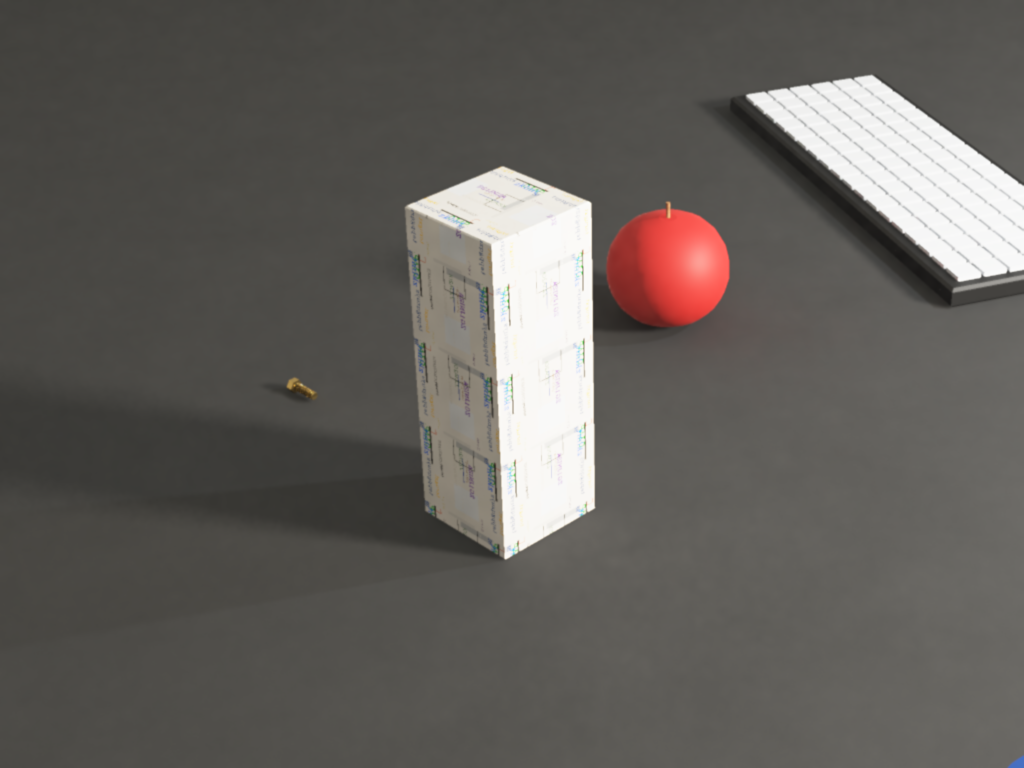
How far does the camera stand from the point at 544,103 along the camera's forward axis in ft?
5.047

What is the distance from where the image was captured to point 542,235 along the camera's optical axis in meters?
0.919

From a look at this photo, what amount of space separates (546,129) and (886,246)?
12.88 inches

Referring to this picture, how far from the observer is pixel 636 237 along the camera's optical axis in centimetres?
117.1

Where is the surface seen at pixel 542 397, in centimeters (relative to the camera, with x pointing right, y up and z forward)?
(1.6, -0.7, 96.4)

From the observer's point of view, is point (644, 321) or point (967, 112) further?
point (967, 112)

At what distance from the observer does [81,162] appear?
1.465 metres

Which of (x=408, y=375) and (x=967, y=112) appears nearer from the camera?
(x=408, y=375)

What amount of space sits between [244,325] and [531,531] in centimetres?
31.6

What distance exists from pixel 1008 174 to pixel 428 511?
0.566 meters

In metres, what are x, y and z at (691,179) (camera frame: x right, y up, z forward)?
(0.134, 0.153, 1.400)

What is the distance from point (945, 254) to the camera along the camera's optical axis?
1.243 m

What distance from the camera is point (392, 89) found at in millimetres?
1576

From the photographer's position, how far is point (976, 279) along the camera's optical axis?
1.218 meters

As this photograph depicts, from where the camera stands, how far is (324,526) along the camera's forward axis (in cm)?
102.4

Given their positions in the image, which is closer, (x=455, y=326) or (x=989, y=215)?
(x=455, y=326)

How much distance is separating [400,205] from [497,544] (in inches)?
17.66
